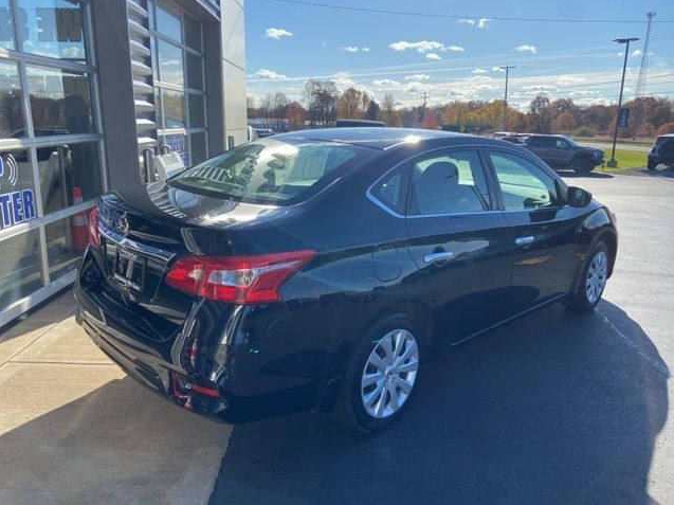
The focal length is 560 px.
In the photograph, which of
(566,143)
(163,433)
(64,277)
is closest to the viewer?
(163,433)

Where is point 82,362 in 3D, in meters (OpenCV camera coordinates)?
(-1.77, 0.76, 3.89)

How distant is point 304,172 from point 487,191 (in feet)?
4.47

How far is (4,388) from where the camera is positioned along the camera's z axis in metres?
3.51

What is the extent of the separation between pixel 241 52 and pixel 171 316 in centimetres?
1115

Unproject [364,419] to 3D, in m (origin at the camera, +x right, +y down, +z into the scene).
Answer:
(0.15, 0.93, 3.12)

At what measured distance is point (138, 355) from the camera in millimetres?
2767

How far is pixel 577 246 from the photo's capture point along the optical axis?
15.6ft

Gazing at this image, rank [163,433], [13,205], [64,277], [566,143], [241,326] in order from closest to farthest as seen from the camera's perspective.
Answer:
[241,326], [163,433], [13,205], [64,277], [566,143]

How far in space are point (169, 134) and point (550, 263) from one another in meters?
6.42

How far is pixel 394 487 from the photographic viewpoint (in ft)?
9.23

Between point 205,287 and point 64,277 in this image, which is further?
point 64,277

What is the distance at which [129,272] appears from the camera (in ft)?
9.41

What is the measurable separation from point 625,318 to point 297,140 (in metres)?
3.62

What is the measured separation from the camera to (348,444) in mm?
3175

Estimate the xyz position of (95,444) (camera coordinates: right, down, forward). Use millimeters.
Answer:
(-1298, 1030, 3019)

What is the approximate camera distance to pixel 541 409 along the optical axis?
142 inches

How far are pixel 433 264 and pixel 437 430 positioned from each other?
0.99 m

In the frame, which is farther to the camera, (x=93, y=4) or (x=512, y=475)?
(x=93, y=4)

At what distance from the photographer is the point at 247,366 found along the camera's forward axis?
8.36ft

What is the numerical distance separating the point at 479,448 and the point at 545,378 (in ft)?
3.71

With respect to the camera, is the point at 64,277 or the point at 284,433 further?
the point at 64,277

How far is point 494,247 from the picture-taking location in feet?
12.4
